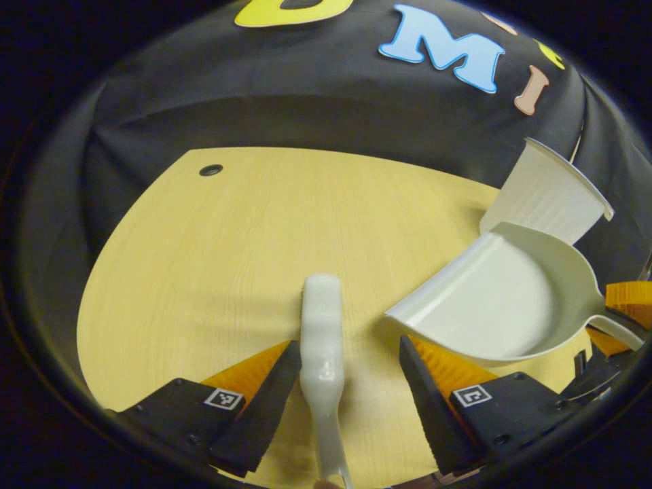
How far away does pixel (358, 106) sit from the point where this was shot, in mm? 393 mm
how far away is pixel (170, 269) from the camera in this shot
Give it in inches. 8.8 in
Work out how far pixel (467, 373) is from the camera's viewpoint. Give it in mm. 72 mm
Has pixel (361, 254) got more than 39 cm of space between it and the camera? No
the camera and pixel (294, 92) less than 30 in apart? Yes
